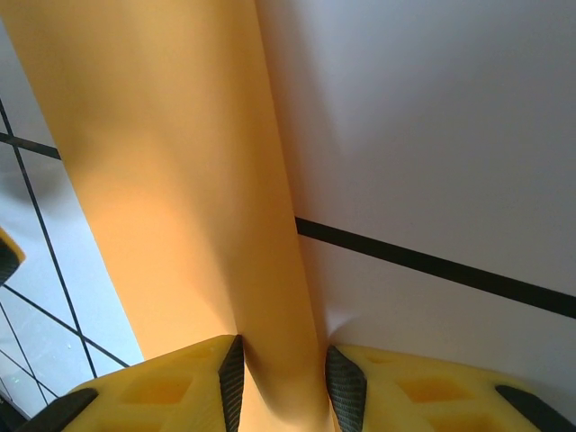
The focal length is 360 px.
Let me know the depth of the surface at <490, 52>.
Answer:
Roughly 4.7 centimeters.
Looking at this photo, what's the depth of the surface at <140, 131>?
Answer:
About 8.4 centimeters from the camera.
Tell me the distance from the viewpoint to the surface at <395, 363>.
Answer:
Approximately 7.3 centimeters.
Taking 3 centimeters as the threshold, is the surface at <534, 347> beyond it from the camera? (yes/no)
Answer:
Yes
